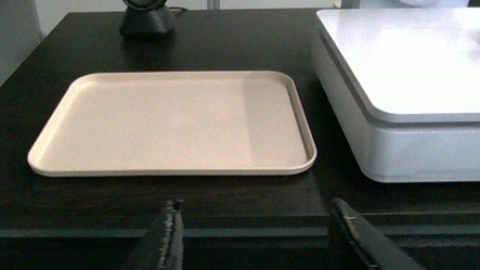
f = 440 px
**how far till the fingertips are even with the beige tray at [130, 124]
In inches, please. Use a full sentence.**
The beige tray at [130, 124] lies ahead of the gripper tips, along the gripper axis, by 14.5 inches.

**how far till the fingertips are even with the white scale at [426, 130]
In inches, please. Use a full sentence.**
The white scale at [426, 130] lies ahead of the gripper tips, along the gripper axis, by 9.4 inches.

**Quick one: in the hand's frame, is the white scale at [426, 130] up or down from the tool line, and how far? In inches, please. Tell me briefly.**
Move 5.3 inches down.

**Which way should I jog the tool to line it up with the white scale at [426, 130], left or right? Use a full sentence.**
Compared with the jaws, the white scale at [426, 130] is off to the right.

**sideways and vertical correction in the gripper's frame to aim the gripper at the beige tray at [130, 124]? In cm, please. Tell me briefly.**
Shift 10.6 centimetres left and 20.8 centimetres down.

